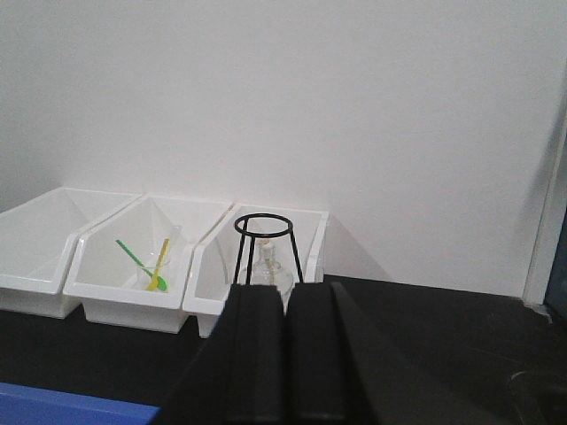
point (15, 163) camera range: 78.3 cm
camera-to-point (200, 412) distance: 6.7 cm
point (144, 288) depth (from camera): 64.1 cm
point (15, 163) distance from point (284, 113): 49.5 cm
point (284, 113) camera distance: 67.5 cm
point (402, 127) z distance from camera: 65.2 cm
point (260, 250) camera distance: 58.6 cm
